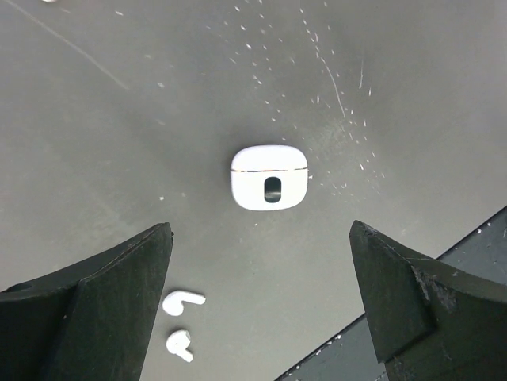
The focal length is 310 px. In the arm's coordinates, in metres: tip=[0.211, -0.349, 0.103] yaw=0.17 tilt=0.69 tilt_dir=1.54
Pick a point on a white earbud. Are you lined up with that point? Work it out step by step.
White earbud: pixel (173, 307)
Spot straight below the gripper: (245, 200)
Error right in the picture ≈ -0.056 m
Error up in the picture ≈ -0.087 m
Picture right, in the arm's axes = (cos(yaw), sin(yaw)) = (cos(0.17), sin(0.17)) = (0.986, 0.169)
Picture up, in the arm's axes = (-sin(yaw), cos(yaw)) = (-0.169, 0.986)
Move = error right * picture right + error up * picture up = -0.056 * (0.986, 0.169) + (-0.087) * (-0.169, 0.986) = (-0.041, -0.095) m
Target = tip + move = (0.211, -0.349) + (-0.041, -0.095) = (0.170, -0.444) m
Distance to move = sqrt((-0.041)^2 + (-0.095)^2) = 0.103 m
Lined up (within 0.02 m)? 0.103 >= 0.02, so no
